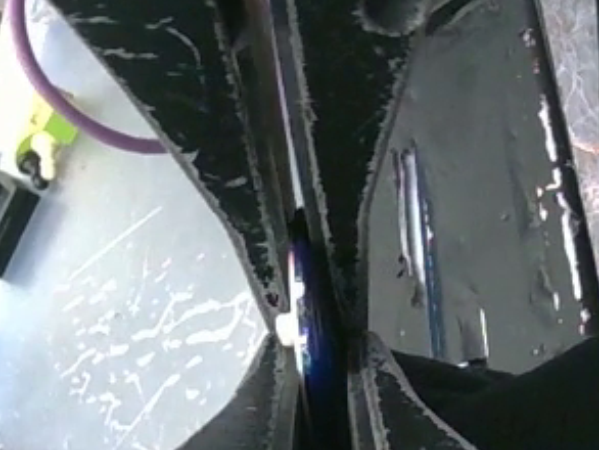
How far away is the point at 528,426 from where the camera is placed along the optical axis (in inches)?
9.79

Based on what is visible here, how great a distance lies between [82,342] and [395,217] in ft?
0.820

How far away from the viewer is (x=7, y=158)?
74.1cm

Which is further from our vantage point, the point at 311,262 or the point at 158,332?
the point at 158,332

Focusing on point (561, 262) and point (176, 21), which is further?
point (561, 262)

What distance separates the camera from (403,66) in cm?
10.4

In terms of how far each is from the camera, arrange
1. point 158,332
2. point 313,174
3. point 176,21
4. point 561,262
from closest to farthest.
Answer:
point 176,21, point 313,174, point 561,262, point 158,332

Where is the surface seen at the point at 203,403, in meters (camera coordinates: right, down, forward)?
(-0.044, 0.084, 0.416)

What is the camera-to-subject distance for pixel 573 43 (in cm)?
32.5

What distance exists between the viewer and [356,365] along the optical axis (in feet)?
0.403

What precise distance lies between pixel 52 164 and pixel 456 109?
387 mm

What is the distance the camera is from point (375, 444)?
94mm

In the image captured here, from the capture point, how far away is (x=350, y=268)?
0.132 meters

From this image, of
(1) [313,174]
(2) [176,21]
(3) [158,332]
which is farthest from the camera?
(3) [158,332]

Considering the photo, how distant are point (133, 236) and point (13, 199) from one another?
171 mm

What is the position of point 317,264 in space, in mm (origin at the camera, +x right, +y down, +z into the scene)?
(3, 6, 131)

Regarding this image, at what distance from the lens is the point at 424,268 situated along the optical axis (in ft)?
1.109

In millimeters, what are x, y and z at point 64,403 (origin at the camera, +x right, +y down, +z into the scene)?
(-137, 105, 520)

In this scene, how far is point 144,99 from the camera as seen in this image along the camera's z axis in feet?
0.349

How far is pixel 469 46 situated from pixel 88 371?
0.948ft

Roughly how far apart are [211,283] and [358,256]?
0.321 metres

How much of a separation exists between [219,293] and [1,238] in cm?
28.9
